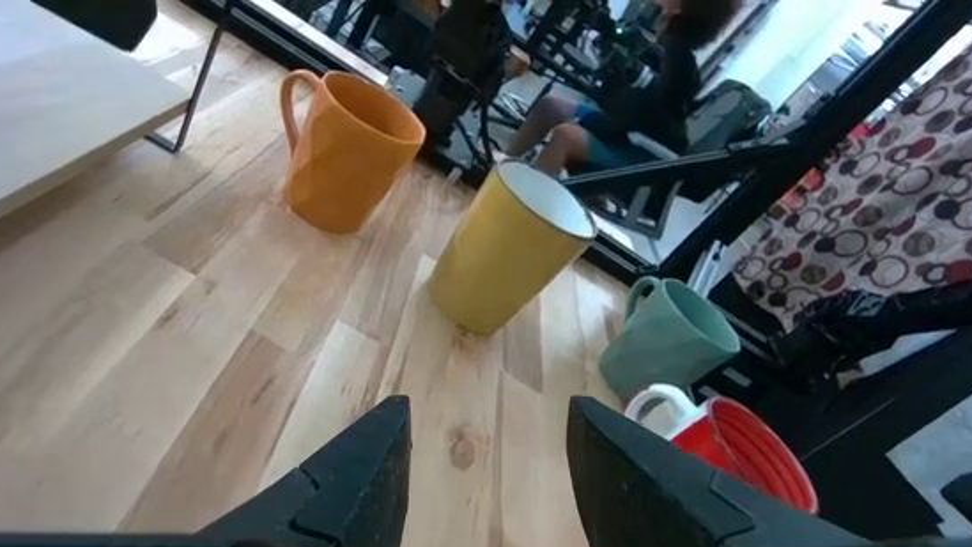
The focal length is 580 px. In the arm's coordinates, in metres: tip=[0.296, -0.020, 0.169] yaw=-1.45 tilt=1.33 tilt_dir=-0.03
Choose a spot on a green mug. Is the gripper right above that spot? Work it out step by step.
Green mug: pixel (678, 338)
Spot straight below the gripper: below the image
Offset right in the image ≈ 0.272 m
Offset up in the image ≈ 0.308 m
Image right, in the arm's axes = (cos(yaw), sin(yaw)) = (cos(-1.45), sin(-1.45)) = (0.121, -0.993)
Image up, in the arm's axes = (-sin(yaw), cos(yaw)) = (0.993, 0.121)
Move = offset right * image right + offset up * image up = 0.272 * (0.121, -0.993) + 0.308 * (0.993, 0.121) = (0.339, -0.233) m
New position = tip + move = (0.296, -0.020) + (0.339, -0.233) = (0.635, -0.253) m
Distance to move = sqrt(0.339^2 + (-0.233)^2) = 0.411 m
Lined up (within 0.02 m)? 0.411 >= 0.02, so no
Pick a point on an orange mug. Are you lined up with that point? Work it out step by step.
Orange mug: pixel (356, 147)
Spot straight below the gripper: below the image
Offset right in the image ≈ -0.033 m
Offset up in the image ≈ 0.330 m
Image right, in the arm's axes = (cos(yaw), sin(yaw)) = (cos(-1.45), sin(-1.45)) = (0.121, -0.993)
Image up, in the arm's axes = (-sin(yaw), cos(yaw)) = (0.993, 0.121)
Move = offset right * image right + offset up * image up = -0.033 * (0.121, -0.993) + 0.330 * (0.993, 0.121) = (0.324, 0.073) m
New position = tip + move = (0.296, -0.020) + (0.324, 0.073) = (0.620, 0.053) m
Distance to move = sqrt(0.324^2 + 0.073^2) = 0.332 m
Lined up (within 0.02 m)? 0.332 >= 0.02, so no
